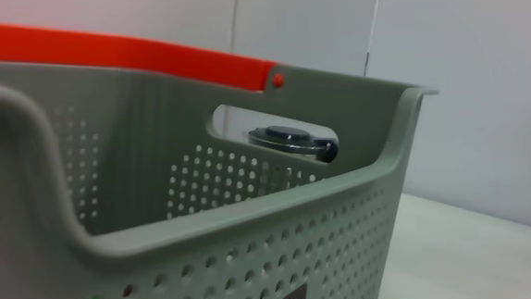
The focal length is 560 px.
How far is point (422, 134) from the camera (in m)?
0.90
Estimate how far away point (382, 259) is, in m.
0.33
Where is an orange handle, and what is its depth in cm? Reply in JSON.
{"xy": [140, 55], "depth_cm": 43.8}
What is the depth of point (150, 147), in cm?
44.7
